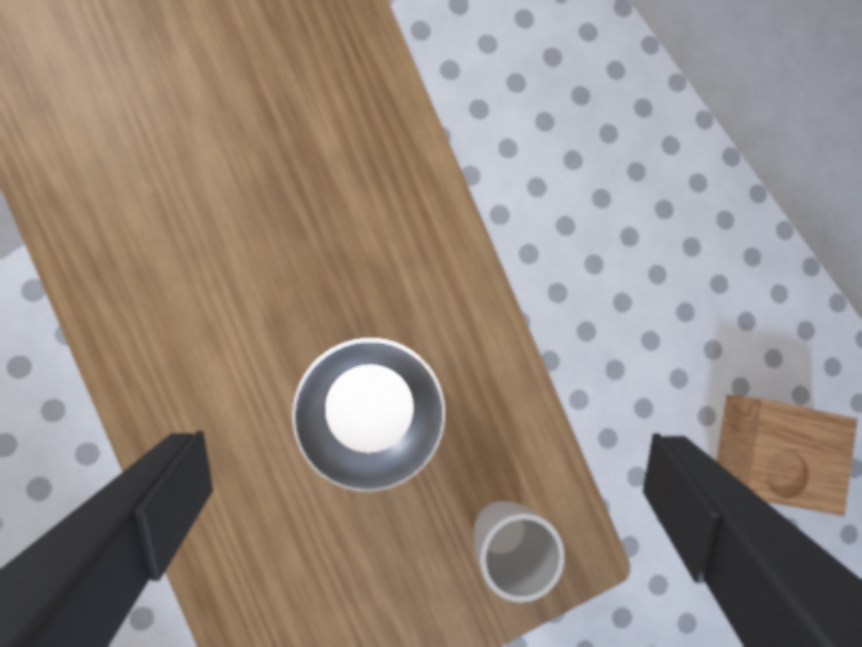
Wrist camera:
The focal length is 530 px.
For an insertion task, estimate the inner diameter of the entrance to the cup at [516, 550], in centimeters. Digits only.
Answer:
5.2
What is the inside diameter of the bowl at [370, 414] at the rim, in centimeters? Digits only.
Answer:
10.5
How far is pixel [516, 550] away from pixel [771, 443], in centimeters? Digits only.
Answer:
21.9
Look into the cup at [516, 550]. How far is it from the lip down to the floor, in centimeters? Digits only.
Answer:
5.9
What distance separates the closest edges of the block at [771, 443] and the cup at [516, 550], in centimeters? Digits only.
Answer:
16.1
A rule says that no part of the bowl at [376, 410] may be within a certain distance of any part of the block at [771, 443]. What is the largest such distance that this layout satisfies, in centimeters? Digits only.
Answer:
24.7
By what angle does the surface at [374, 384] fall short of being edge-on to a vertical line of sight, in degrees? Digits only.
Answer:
90
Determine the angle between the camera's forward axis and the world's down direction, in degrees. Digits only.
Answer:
8
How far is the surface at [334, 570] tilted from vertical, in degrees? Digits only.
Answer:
90
